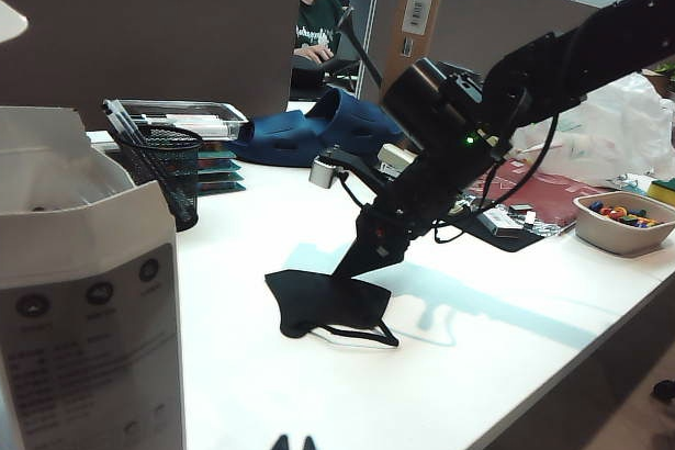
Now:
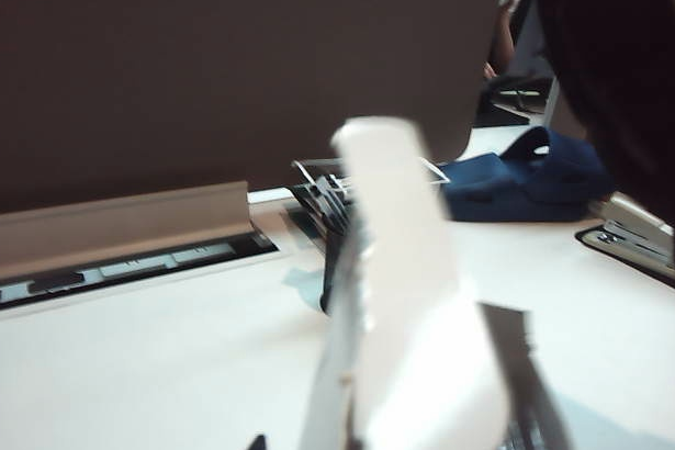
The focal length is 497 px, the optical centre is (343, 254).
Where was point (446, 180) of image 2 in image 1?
[245, 121]
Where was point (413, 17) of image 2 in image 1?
out of view
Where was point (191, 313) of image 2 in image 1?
out of view
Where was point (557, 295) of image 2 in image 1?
[332, 215]
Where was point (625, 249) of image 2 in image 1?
hidden
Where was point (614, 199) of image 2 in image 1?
[384, 145]
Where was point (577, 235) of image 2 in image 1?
hidden
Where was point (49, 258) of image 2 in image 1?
out of view
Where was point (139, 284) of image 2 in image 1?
out of view
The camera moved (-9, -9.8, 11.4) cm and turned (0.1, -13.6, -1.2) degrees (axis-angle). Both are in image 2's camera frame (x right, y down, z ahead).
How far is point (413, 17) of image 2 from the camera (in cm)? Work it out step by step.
Same point in image 1: out of view, so can't triangulate
Depth ≈ 69.6 cm
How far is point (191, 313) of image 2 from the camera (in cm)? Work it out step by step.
Same point in image 1: out of view, so can't triangulate
Depth ≈ 49.0 cm
